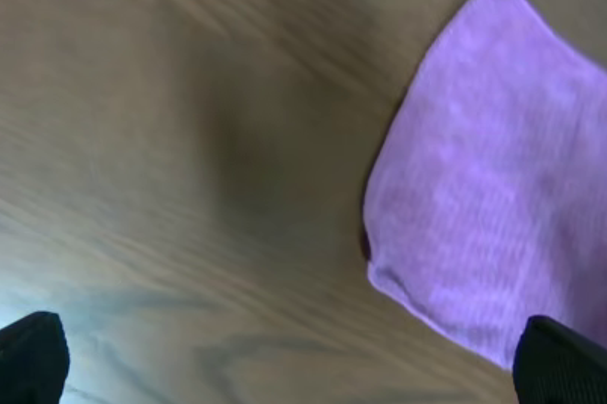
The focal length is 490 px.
the cloth at x=536, y=173 side relative to gripper (left/right) ... right
end effector to the cloth at x=536, y=173 axial ... 12 inches
